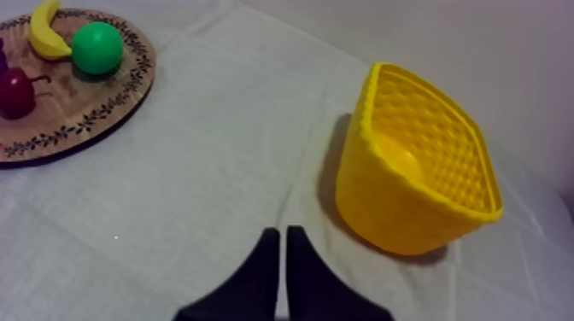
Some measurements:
Which is the far one, the spot at (178, 179) or the spot at (430, 23)? Reply in plain English. Answer: That's the spot at (430, 23).
The spot at (455, 30) or the spot at (143, 277): which one is farther away from the camera? Reply in plain English. Answer: The more distant is the spot at (455, 30).
How far does the camera sit from the spot at (364, 269)? Reply in plain English. Answer: Depth: 0.325 m.
The spot at (178, 179) is how far from the spot at (143, 277)? Reply in plain English. Answer: Roughly 0.106 m in a straight line.
What is the distance between the camera and the spot at (202, 43)? Reply in plain English. Answer: The depth is 0.480 m.
Next, the distance between the spot at (202, 43) and the spot at (455, 30). Reply in plain English. Answer: Best guess: 0.480 m.
